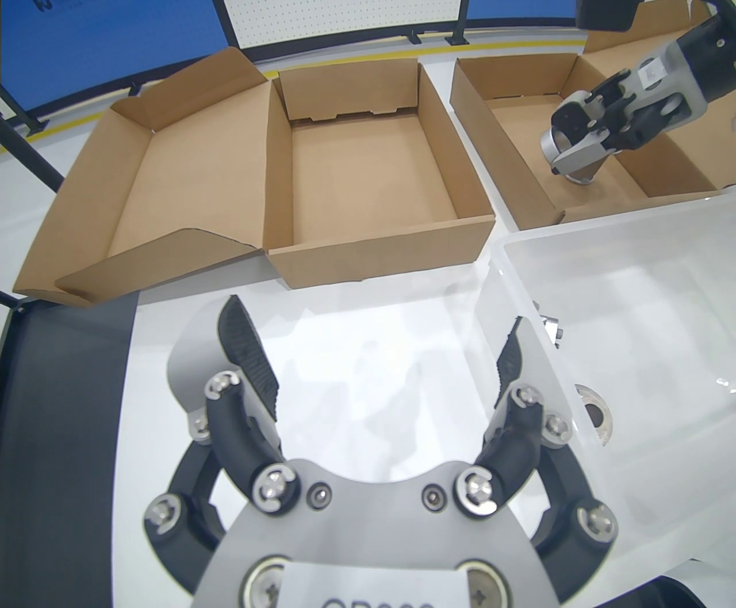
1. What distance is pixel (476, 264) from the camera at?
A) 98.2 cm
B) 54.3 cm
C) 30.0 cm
C
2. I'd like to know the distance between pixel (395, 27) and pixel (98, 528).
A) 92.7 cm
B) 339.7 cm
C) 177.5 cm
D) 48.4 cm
A
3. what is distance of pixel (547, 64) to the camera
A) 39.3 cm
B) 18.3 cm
A
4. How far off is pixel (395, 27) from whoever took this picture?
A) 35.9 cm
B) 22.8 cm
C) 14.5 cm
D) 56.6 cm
D
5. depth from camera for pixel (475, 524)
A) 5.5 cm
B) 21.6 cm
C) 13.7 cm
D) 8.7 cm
A
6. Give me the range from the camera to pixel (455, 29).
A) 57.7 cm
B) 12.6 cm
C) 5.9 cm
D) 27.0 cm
A
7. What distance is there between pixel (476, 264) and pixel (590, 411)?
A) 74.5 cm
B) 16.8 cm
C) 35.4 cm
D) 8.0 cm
B
